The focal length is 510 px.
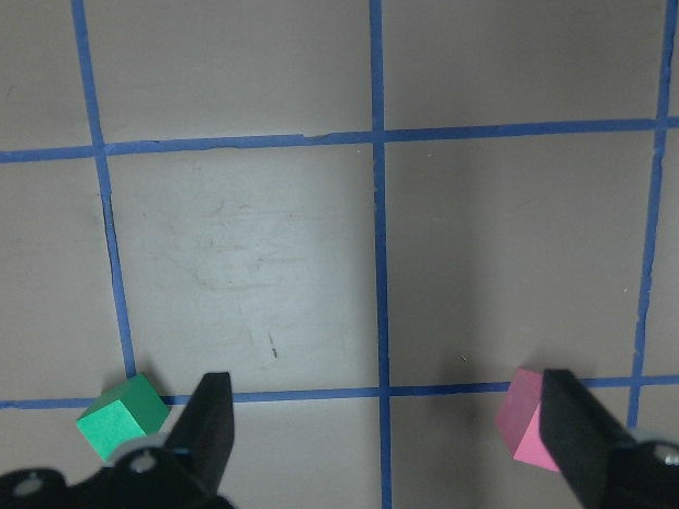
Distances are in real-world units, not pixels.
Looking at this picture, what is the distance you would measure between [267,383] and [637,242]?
36.0 centimetres

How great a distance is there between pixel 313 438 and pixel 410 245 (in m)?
0.212

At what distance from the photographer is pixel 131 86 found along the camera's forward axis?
428 mm

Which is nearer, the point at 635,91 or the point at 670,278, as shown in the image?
the point at 635,91

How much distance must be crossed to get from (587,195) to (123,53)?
408 mm

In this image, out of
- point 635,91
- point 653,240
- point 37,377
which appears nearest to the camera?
point 635,91

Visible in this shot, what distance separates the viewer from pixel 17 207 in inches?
17.82

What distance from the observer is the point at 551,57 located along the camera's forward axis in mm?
416

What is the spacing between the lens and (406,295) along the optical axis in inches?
18.28

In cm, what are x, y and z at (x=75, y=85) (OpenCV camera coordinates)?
(-21.9, -14.1, 42.8)

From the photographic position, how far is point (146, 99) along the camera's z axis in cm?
43.0

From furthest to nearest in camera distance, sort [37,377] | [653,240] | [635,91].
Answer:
[37,377]
[653,240]
[635,91]

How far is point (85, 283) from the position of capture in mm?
467

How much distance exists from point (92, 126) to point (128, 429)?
261 mm

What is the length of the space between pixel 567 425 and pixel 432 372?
14.32 inches

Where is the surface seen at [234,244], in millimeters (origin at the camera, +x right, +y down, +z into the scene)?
(-93, -9, 456)

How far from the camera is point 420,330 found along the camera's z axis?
472 millimetres

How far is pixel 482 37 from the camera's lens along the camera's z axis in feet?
1.359

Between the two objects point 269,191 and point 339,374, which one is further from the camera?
point 339,374

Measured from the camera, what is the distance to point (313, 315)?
470mm

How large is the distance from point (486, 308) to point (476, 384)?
2.98 inches

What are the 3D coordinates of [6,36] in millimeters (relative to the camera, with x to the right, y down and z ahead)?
(-272, -178, 421)

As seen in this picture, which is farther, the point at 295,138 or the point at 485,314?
the point at 485,314
